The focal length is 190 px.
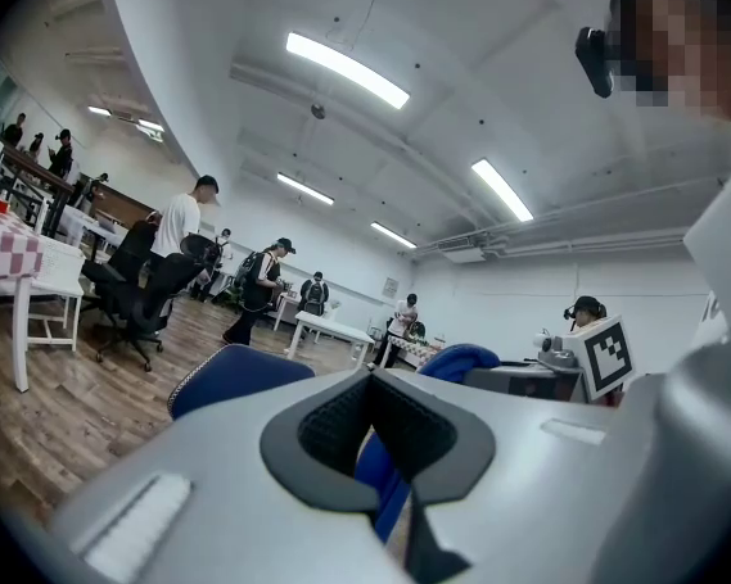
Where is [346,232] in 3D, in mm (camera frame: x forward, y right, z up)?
(5293, -552, 1670)

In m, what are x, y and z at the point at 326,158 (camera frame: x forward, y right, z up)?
(3.208, -0.759, 2.571)

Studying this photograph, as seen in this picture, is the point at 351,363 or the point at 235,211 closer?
the point at 351,363

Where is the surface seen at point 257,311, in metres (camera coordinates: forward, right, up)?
(2.170, -1.293, -0.247)

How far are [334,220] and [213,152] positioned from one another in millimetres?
3320

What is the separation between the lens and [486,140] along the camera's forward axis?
1978 mm

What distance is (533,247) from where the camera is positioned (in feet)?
8.34

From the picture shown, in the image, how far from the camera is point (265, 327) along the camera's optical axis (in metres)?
3.73

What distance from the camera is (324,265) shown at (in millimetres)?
5142

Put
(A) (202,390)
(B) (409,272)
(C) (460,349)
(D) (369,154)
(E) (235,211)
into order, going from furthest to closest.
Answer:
(B) (409,272), (E) (235,211), (D) (369,154), (A) (202,390), (C) (460,349)

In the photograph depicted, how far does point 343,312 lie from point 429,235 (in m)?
3.17

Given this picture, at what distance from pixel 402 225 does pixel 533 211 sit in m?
2.96

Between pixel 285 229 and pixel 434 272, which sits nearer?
pixel 285 229

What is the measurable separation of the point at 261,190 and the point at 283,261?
1952mm

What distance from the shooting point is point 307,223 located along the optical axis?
15.898 ft

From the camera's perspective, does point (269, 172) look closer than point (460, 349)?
No

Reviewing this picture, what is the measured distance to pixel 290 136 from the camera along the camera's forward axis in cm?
280.8

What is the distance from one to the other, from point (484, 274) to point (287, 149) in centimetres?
501.0

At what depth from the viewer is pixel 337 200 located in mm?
4454

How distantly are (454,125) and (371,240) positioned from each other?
388.1cm

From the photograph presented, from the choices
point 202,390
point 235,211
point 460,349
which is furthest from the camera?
point 235,211

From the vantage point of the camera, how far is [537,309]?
8.895 feet

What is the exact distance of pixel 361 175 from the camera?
3433 mm
